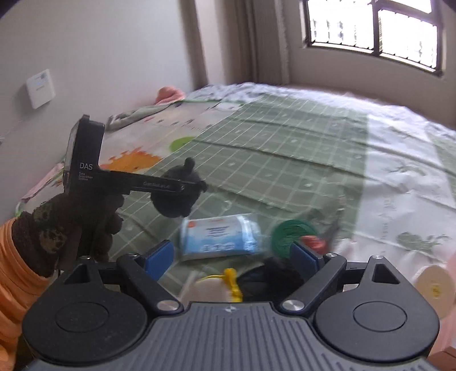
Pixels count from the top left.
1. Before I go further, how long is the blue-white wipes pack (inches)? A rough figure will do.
Approximately 5 in.
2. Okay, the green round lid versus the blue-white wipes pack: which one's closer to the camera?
That's the green round lid.
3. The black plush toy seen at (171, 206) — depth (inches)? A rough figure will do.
It's about 12 in away.
